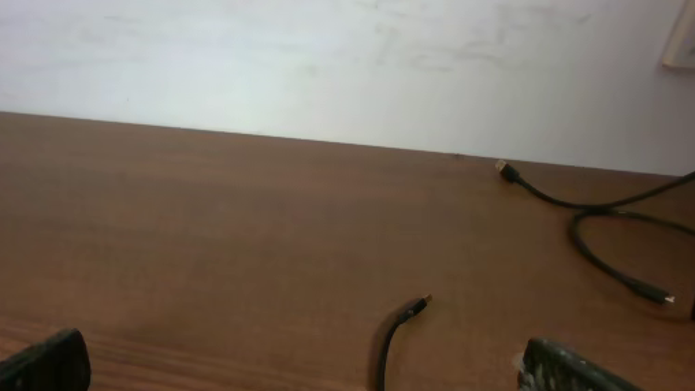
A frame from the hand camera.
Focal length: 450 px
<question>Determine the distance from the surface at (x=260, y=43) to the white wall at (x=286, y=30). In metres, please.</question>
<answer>0.04 m.</answer>
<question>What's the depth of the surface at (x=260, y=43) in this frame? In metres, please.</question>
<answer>0.57 m.</answer>
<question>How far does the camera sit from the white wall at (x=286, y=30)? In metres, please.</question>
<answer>0.56 m.</answer>
